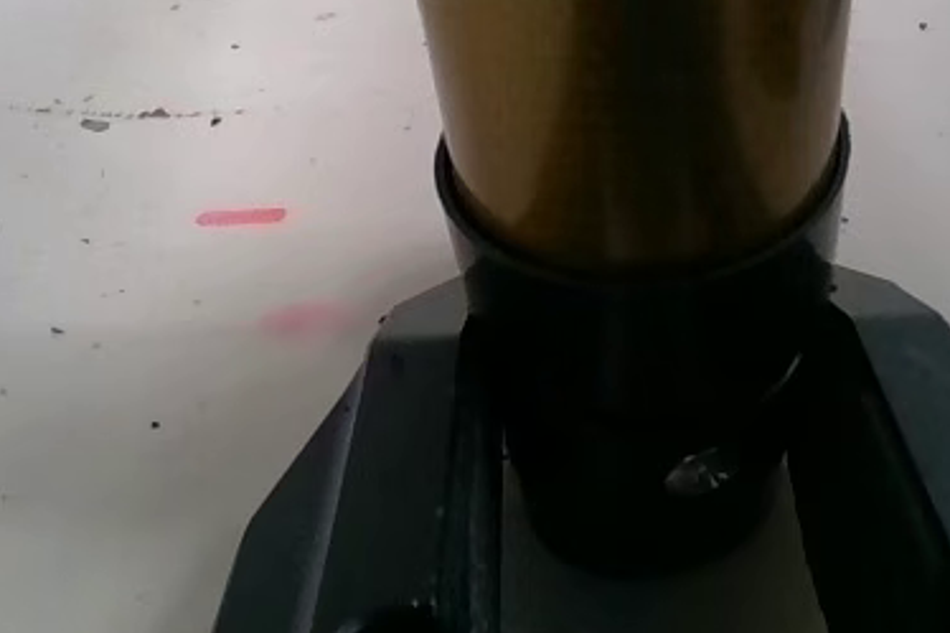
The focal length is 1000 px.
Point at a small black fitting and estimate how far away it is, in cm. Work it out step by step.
Pixel: (641, 395)
Edges: (463, 364), (810, 344)
Span in pixels = sqrt((810 - 463)^2 + (364 - 344)^2) = 348 px
Actual span ≈ 2.7 cm
Depth = focal length * actual span / span in pixels = 1000 * 2.7 / 348 = 7.8 cm
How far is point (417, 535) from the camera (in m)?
0.061
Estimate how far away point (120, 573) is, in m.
0.093
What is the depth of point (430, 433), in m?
0.067
